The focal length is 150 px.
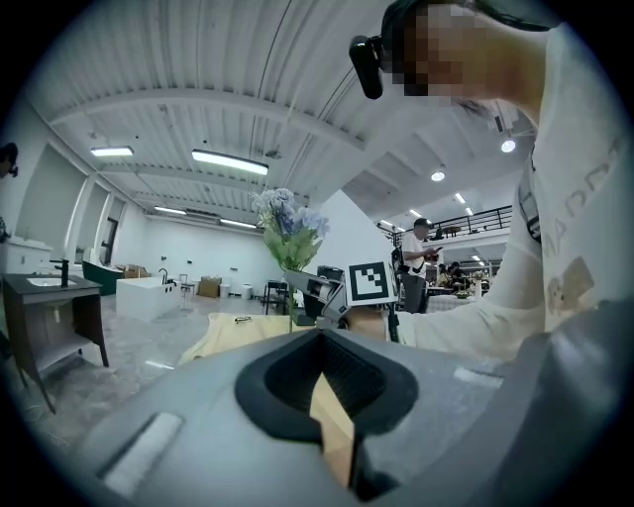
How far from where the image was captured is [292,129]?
1608 millimetres

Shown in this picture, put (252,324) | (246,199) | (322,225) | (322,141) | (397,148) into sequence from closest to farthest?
(322,225) < (252,324) < (322,141) < (246,199) < (397,148)

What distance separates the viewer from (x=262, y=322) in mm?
953

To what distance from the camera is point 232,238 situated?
492.3 centimetres

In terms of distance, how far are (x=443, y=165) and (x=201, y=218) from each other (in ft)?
32.36

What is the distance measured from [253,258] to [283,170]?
3.57m

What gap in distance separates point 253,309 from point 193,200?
3.76 metres

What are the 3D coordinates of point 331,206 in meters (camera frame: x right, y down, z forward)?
(0.328, -1.281, 3.848)

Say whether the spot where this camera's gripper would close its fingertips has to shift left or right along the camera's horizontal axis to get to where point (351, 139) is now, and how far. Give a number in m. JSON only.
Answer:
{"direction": "right", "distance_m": 0.403}

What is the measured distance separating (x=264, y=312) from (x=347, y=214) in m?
3.63

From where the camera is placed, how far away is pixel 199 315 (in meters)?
2.59

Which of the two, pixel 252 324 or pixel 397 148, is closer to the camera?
pixel 252 324

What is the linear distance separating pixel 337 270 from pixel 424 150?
6.03m

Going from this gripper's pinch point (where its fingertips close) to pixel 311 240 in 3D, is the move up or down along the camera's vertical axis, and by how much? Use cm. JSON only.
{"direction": "up", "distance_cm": 8.2}

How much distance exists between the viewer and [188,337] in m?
1.68

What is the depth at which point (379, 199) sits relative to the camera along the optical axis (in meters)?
8.42

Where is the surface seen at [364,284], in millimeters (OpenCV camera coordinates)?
(65, 43, 207)

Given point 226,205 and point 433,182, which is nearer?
point 226,205

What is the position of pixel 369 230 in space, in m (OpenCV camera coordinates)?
(1.724, -0.828, 4.873)

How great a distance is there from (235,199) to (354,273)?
4439mm

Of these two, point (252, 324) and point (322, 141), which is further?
point (322, 141)

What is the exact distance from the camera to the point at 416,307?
1.69 m

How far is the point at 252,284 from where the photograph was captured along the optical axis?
5.13 meters

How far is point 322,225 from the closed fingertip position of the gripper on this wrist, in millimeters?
221

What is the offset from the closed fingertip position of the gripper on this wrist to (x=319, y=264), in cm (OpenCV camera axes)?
(0.3, 17.9, 325.4)

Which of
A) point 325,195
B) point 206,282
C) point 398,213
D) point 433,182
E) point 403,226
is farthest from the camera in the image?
point 403,226

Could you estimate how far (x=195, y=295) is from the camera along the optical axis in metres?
3.95
